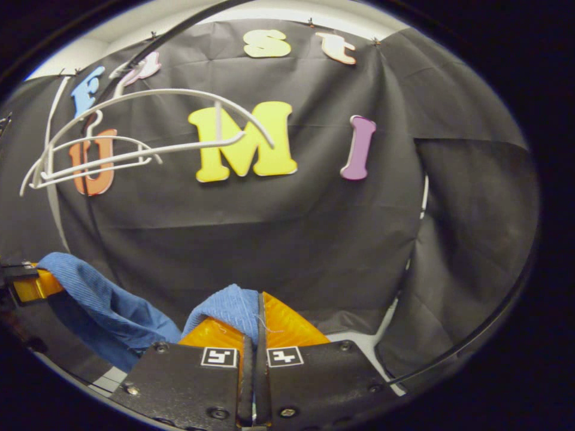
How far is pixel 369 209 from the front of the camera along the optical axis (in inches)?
28.22

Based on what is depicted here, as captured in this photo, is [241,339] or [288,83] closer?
[241,339]

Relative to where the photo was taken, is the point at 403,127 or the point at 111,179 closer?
the point at 111,179

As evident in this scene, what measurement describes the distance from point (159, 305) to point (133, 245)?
341mm

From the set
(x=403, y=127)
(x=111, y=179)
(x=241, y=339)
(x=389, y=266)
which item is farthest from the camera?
(x=389, y=266)

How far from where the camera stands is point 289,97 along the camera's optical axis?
556mm

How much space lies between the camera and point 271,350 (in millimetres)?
60

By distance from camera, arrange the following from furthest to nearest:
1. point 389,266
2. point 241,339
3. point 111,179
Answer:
point 389,266 > point 111,179 > point 241,339

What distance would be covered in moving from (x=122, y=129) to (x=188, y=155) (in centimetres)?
32.6

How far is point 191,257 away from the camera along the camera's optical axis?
2.007 ft

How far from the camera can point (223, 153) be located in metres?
0.568

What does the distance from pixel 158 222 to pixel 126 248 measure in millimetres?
203

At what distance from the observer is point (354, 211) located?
71.1 cm

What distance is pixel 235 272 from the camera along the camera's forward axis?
665 mm

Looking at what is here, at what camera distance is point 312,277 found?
754 mm

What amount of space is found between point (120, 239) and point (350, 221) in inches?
35.27

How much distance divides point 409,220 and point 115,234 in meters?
1.182

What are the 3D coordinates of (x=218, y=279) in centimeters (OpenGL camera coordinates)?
(-25.1, -27.5, -65.6)

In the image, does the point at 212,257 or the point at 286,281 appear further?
the point at 286,281

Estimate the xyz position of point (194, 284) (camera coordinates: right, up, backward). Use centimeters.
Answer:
(-34.9, -30.7, -63.9)

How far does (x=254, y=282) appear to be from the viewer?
69.6 centimetres

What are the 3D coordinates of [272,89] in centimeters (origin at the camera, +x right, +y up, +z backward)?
(-2.9, 50.0, -53.9)

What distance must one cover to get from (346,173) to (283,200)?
0.260 m
